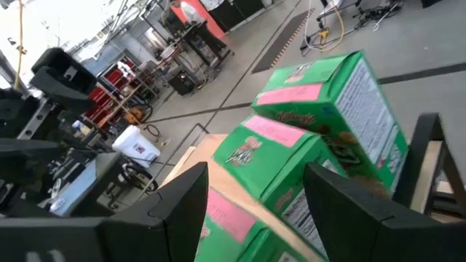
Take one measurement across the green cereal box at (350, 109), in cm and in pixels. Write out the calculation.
True span ≈ 10.6 cm
Edges: (287, 67), (407, 148)
Apparent span = √((407 − 287)² + (148 − 67)²) = 145 px
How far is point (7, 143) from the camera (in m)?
0.217
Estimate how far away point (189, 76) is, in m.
4.560
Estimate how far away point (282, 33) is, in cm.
372.9
